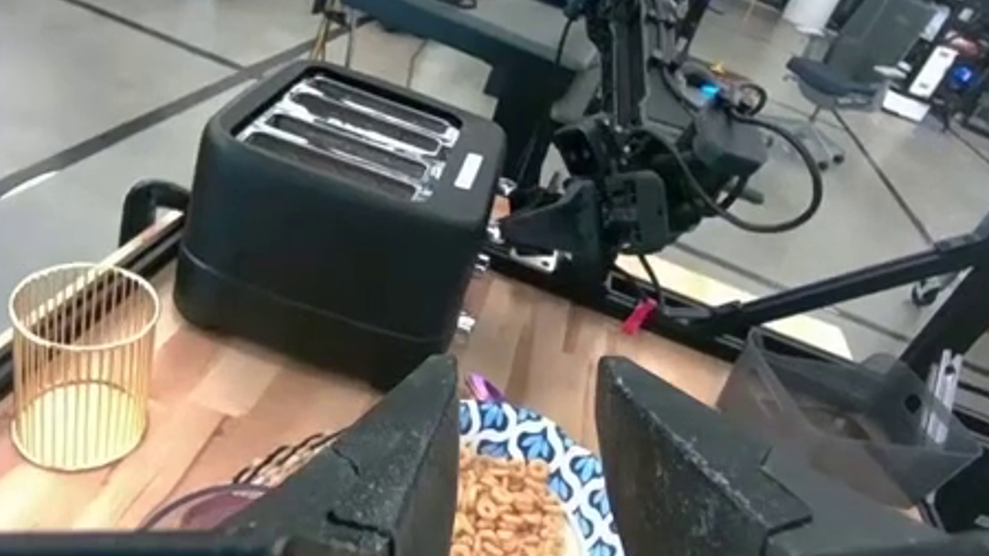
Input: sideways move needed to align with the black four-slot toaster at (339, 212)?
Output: 10.0 cm to the left.
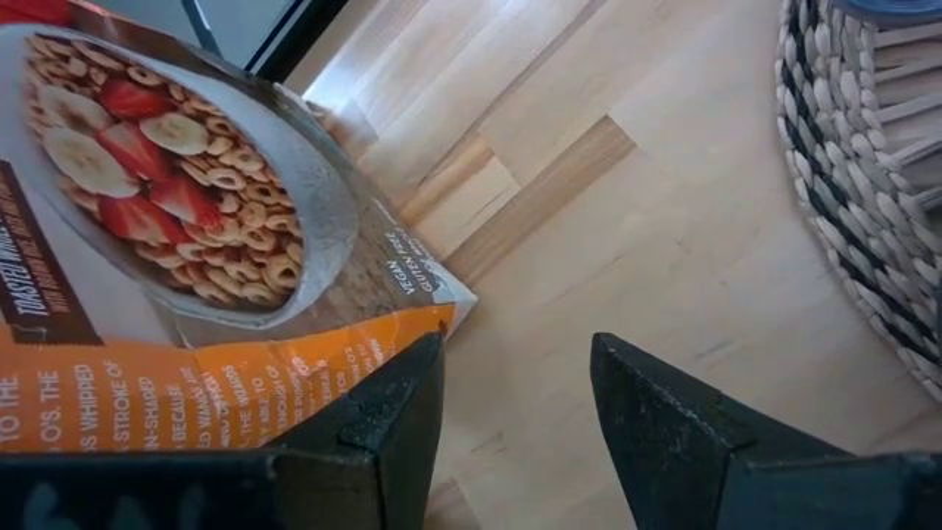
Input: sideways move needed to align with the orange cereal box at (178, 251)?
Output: 10.5 cm to the left.
